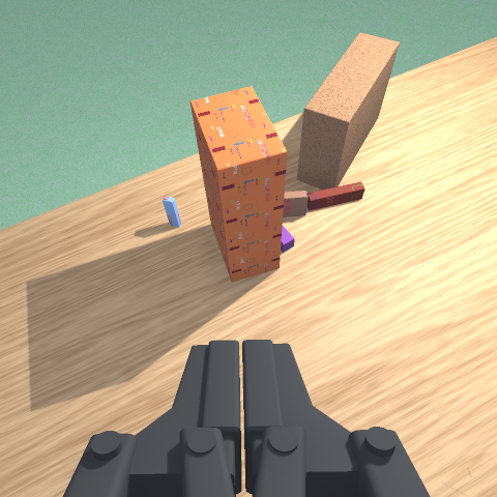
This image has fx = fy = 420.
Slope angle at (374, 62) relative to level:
0°
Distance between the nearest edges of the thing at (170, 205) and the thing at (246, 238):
46 millimeters
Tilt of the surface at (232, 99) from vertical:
90°
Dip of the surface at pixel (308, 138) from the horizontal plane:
90°
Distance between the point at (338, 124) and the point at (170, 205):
253 millimeters
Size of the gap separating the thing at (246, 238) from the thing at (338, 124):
92 millimeters
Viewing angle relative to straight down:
33°
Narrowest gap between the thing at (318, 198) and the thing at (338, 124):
6 millimeters
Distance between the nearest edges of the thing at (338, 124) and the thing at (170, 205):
199 millimeters
